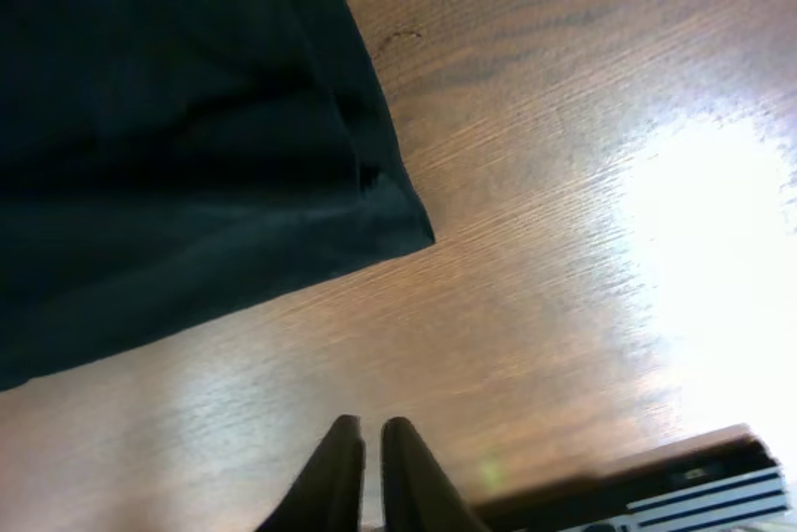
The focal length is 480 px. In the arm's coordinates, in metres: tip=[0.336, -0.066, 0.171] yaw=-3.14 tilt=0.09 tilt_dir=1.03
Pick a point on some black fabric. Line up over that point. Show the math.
Black fabric: pixel (157, 178)
Where the gripper would land: (388, 169)
Offset right in the picture ≈ -0.125 m
Offset up in the picture ≈ -0.008 m
Picture right, in the arm's axes = (cos(yaw), sin(yaw)) = (cos(-3.14), sin(-3.14)) = (-1.000, -0.002)
Picture up, in the arm's axes = (-sin(yaw), cos(yaw)) = (0.002, -1.000)
Move = offset right × picture right + offset up × picture up = -0.125 × (-1.000, -0.002) + (-0.008) × (0.002, -1.000) = (0.125, 0.008) m
New position = tip + move = (0.336, -0.066) + (0.125, 0.008) = (0.461, -0.058) m
Length of the move = √(0.125² + 0.008²) = 0.125 m
Lined up to begin with (within 0.02 m)? 0.125 ≥ 0.02, so no
